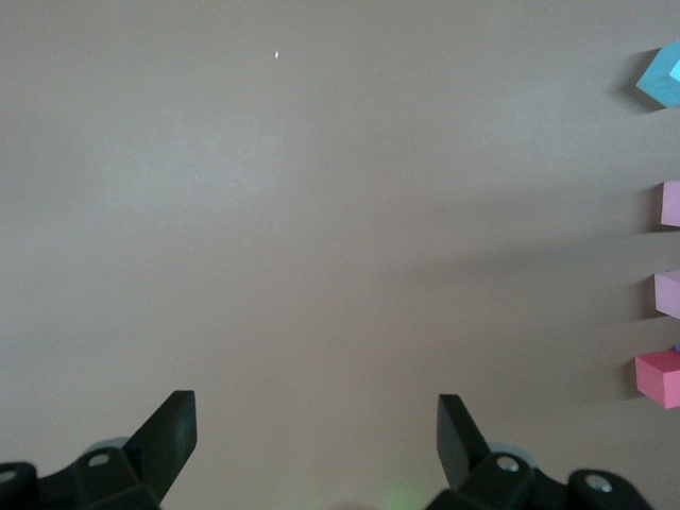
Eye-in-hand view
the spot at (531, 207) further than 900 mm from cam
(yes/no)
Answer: no
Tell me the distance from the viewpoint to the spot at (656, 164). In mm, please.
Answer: 599 mm
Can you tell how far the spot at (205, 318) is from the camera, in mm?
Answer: 646 mm
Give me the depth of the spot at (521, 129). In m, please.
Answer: 0.591 m
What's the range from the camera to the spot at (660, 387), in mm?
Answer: 609 mm
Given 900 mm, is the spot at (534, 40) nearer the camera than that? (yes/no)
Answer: yes
